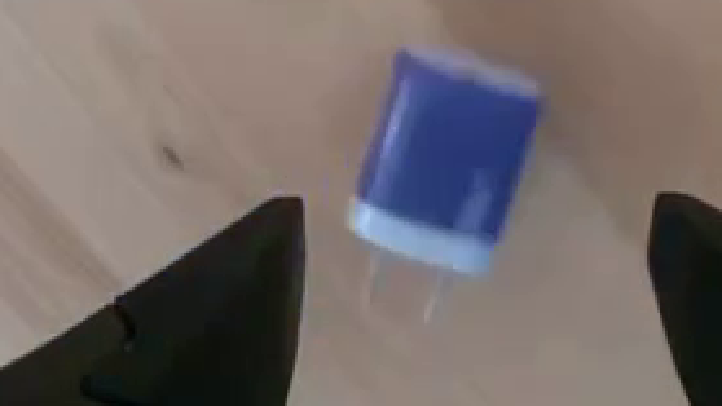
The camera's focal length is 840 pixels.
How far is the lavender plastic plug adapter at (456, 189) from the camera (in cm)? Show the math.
True size ≈ 2.6 cm
Endpoints: (366, 161), (509, 206)
Size in the image = √((509 - 366)² + (206 - 161)²) = 150 px
Distance from the camera = focal length × true size / size in the image = 840 × 2.6 / 150 = 14.6 cm
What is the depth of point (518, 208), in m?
0.17
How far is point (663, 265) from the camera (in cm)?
10.2
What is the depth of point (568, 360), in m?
0.18
